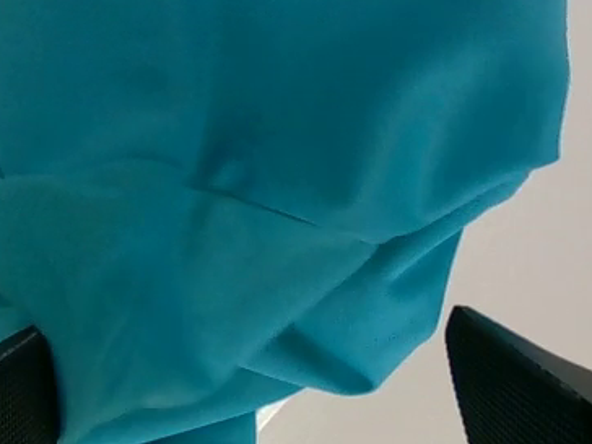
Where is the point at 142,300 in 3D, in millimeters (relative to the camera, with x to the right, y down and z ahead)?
(-32, 17, 132)

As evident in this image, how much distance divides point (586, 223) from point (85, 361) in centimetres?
39.2

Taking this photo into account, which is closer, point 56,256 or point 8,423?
point 8,423

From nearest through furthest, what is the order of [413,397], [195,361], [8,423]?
[8,423], [195,361], [413,397]

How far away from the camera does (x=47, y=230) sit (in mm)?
136

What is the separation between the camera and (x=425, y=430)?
41.5 centimetres

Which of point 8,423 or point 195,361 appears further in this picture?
point 195,361

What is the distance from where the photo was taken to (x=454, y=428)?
0.427 meters

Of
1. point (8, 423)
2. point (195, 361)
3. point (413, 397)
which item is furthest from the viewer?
point (413, 397)

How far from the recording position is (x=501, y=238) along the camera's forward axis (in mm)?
406

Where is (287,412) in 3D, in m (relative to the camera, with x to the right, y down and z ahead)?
(-0.005, 0.110, 0.364)

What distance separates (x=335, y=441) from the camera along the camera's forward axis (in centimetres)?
38.5

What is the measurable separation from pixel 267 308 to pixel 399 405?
0.288 m

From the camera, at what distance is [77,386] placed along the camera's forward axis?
129 mm

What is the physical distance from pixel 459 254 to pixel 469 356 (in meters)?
0.267

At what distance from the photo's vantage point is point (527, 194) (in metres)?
0.407

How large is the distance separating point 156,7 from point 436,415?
344mm

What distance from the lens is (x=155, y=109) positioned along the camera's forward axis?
0.148 m

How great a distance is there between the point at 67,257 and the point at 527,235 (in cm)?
34.4

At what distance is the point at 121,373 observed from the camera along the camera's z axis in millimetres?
129

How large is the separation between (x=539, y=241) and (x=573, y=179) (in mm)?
46

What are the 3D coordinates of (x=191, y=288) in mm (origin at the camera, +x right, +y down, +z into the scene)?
(-22, 14, 134)
